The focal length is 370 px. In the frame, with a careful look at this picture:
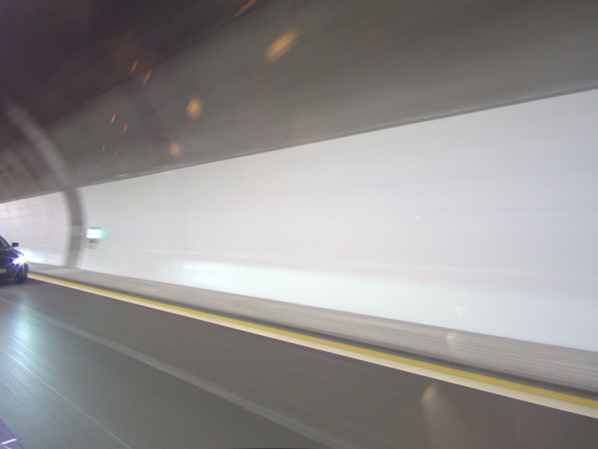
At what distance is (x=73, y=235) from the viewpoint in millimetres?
14176

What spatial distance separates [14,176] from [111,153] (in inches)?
379

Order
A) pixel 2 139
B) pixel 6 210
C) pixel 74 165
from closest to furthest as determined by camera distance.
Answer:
pixel 74 165, pixel 2 139, pixel 6 210

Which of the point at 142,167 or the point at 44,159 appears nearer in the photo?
the point at 142,167

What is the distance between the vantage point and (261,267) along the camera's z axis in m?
7.94

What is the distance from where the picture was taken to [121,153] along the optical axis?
10665mm

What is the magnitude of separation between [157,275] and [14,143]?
9678mm

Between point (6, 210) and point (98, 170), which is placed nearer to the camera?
point (98, 170)

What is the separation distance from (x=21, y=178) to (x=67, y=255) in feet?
16.7

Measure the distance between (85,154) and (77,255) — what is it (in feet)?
13.5

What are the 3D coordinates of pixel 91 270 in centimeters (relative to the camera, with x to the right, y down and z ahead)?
(-750, 159, 1269)

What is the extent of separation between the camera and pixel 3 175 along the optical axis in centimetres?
1737

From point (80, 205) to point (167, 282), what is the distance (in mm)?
6575

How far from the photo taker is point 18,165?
1544 centimetres

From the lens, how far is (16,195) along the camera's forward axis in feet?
58.3

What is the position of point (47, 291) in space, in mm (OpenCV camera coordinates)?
(-6525, 1662, 9041)

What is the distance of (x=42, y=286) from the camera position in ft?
32.5

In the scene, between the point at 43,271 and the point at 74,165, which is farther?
the point at 43,271

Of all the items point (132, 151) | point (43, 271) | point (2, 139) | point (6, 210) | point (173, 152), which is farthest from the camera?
point (6, 210)

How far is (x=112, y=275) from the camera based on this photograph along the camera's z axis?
38.6 ft

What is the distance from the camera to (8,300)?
25.7 ft

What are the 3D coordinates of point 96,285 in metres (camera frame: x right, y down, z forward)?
(-5.61, 1.61, 9.74)

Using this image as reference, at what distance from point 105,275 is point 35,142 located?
6.20 metres
